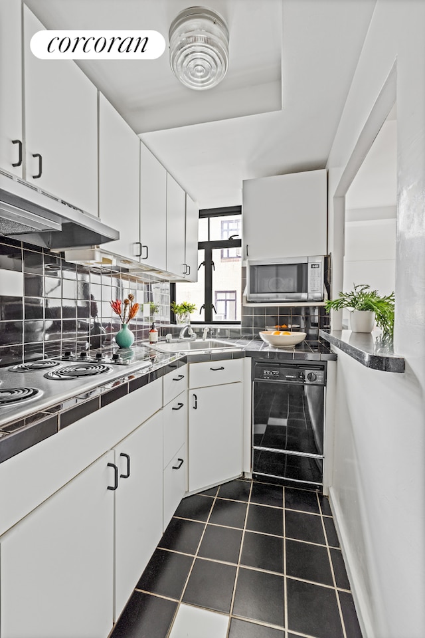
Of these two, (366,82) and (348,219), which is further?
(348,219)

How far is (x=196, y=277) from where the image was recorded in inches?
120

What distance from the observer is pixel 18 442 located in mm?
726

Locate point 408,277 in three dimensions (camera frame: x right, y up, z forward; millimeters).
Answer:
(513, 109, 810)

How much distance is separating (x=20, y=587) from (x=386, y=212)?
2.53 metres

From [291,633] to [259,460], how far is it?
3.39 ft

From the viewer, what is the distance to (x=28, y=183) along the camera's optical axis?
1109mm

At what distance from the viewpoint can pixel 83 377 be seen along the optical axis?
1.23 metres

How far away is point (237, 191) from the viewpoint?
295 cm

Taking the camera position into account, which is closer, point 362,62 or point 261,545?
point 362,62

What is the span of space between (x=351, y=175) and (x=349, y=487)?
5.54ft

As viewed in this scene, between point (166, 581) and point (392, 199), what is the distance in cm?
263

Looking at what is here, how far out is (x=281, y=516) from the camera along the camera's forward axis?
5.96 ft

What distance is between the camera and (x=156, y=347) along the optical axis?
2.26 metres

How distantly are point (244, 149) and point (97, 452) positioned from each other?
215 cm

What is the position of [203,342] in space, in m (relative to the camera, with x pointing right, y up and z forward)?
(-0.08, -0.21, 2.79)

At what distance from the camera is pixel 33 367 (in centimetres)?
138

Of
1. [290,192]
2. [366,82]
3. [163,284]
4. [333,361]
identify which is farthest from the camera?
[163,284]

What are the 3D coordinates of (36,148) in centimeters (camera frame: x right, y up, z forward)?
(-66, 64, 116)

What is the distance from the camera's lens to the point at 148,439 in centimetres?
141

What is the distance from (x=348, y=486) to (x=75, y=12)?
2472 mm

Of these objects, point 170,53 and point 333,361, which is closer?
point 170,53

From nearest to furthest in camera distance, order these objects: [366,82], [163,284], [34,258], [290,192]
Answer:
[366,82] < [34,258] < [290,192] < [163,284]
